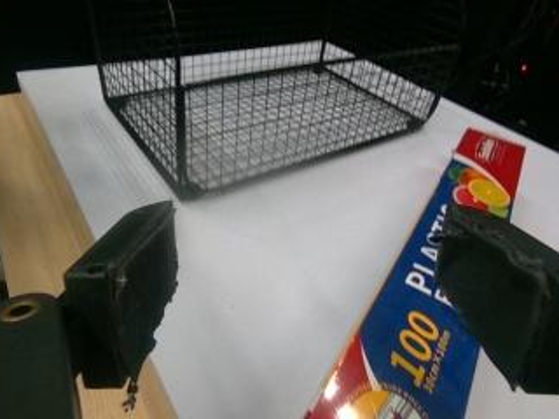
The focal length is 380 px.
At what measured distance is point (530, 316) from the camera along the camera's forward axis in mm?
71

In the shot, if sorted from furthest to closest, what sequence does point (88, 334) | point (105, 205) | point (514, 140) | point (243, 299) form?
point (514, 140) > point (105, 205) > point (243, 299) > point (88, 334)

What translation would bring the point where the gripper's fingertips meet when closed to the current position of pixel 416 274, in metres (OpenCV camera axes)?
(0.069, 0.029, 0.095)

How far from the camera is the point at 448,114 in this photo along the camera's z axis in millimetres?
510

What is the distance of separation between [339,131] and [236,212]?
0.602 ft

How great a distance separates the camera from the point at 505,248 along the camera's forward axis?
78 mm

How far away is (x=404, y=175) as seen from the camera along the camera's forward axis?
38.2cm

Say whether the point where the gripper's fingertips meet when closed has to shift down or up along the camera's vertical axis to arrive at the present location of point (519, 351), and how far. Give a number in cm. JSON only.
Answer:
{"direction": "down", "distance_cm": 2.1}

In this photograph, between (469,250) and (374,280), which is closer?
(469,250)

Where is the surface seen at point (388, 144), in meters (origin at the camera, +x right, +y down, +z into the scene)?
(0.122, -0.073, 0.428)

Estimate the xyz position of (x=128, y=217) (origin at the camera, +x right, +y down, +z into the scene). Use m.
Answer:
(-0.035, 0.002, 0.087)

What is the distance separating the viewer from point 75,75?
0.462 m

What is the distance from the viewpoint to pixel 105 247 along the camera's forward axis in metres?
0.074

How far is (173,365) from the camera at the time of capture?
206 millimetres

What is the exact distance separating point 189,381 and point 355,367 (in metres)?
0.092

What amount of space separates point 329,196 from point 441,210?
10.6 centimetres

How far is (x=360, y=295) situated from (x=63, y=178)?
0.863 feet

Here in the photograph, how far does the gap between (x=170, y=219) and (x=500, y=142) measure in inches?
13.71

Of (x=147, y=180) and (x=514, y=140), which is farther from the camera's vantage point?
(x=514, y=140)

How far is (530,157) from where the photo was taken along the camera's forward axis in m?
0.443

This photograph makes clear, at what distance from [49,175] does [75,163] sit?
26 mm

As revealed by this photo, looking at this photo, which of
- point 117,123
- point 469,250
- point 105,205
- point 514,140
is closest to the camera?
point 469,250

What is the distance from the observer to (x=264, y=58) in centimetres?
58.3

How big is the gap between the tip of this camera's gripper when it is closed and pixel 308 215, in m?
0.206

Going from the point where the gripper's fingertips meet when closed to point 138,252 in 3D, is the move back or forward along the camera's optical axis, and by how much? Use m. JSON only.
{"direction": "back", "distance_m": 0.039}

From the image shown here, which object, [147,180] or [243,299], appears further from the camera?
[147,180]

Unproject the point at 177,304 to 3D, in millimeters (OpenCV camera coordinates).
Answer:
(-64, 60, 236)
